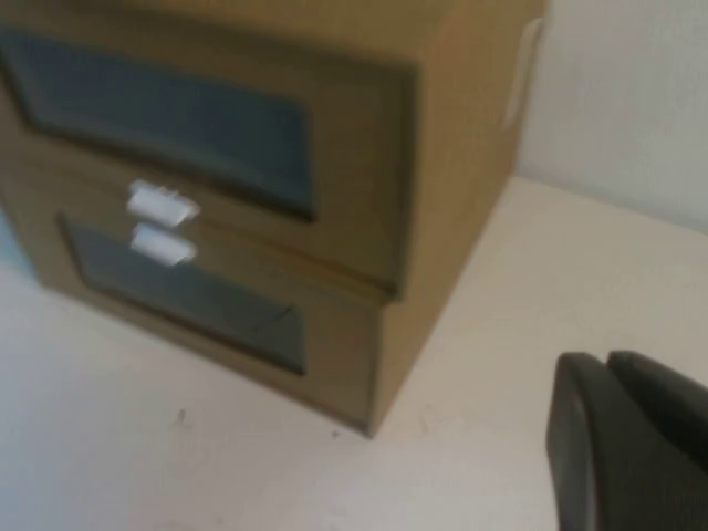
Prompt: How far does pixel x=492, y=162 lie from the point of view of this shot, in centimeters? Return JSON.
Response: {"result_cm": 51.2}

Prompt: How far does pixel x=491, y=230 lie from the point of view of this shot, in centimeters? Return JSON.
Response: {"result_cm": 60.2}

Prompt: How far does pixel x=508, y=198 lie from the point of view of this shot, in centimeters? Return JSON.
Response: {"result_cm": 63.4}

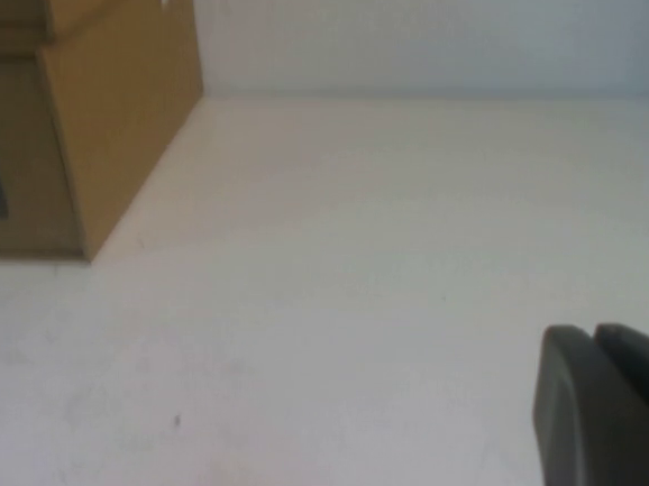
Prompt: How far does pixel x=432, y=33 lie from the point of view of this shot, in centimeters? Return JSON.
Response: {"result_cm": 71.7}

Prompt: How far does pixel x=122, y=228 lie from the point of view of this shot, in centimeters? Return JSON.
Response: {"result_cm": 52.1}

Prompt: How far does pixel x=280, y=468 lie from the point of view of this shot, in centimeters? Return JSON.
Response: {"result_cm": 31.9}

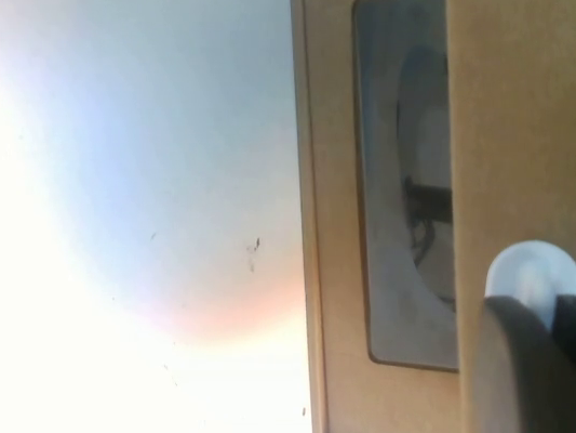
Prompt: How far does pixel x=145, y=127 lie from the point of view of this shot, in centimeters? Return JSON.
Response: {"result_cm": 23.6}

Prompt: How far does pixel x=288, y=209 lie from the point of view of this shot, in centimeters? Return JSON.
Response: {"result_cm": 33.0}

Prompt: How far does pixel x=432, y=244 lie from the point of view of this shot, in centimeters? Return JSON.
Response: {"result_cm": 32.3}

